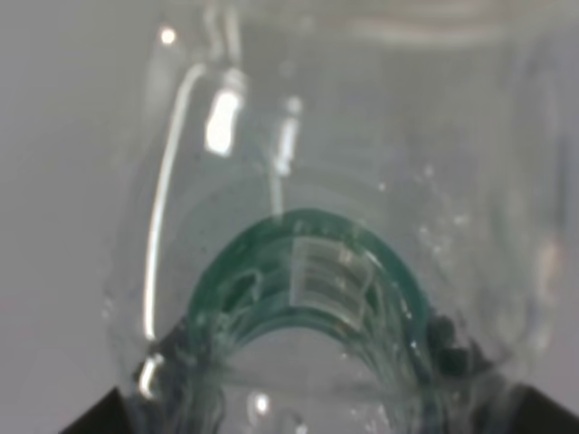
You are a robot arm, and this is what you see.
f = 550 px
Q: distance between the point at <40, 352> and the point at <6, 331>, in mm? 18 mm
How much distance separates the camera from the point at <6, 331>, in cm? 25.6 cm
